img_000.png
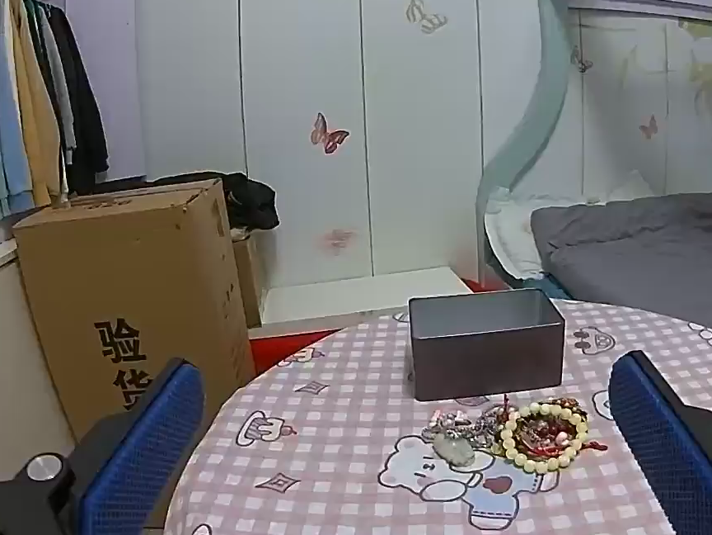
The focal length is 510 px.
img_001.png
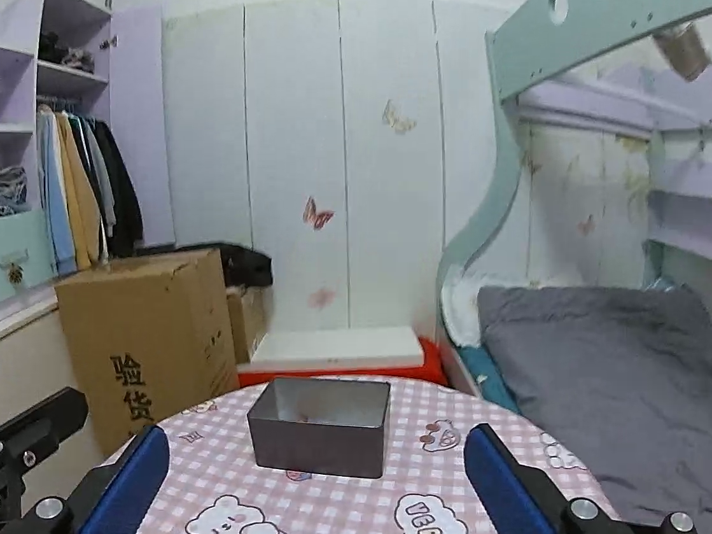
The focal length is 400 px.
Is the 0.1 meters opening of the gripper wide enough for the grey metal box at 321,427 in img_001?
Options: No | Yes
No
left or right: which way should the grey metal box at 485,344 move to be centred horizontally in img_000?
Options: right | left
left
